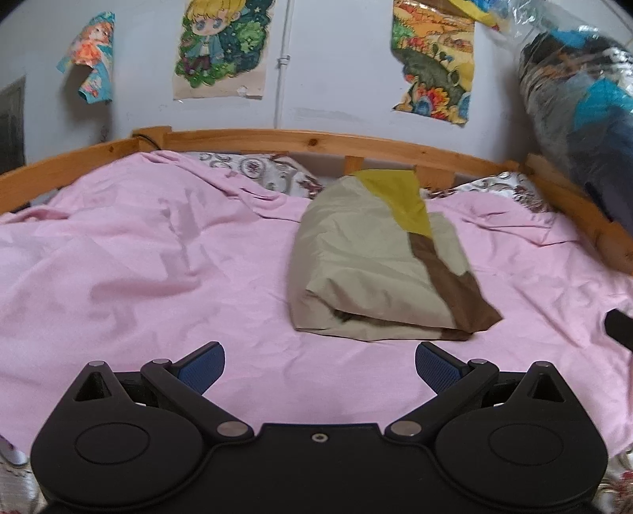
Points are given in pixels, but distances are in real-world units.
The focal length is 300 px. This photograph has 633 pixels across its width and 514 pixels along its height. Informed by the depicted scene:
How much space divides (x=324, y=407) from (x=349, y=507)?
0.216 metres

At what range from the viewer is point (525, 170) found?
27.14 inches

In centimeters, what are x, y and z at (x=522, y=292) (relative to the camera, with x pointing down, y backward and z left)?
(3.7, -42.5, -35.1)

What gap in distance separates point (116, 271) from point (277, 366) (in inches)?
7.40

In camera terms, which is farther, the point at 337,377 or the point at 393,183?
the point at 393,183

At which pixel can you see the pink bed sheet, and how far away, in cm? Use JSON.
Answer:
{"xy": [158, 269], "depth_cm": 29.3}

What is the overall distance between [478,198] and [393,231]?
1.068 ft

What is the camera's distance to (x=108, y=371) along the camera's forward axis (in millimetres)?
74

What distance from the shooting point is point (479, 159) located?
0.700 metres

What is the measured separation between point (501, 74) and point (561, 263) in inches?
24.19

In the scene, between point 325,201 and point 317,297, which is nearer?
point 317,297

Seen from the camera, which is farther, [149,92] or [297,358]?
[149,92]

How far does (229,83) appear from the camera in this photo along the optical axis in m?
0.639

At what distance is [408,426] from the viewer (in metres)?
0.061

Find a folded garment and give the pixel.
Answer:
(376, 261)

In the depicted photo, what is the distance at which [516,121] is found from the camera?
699 mm

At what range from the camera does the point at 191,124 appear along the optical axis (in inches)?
26.86

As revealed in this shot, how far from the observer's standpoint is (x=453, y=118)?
70.9cm

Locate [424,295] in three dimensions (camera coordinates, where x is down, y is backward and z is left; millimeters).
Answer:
(26, -311, -115)
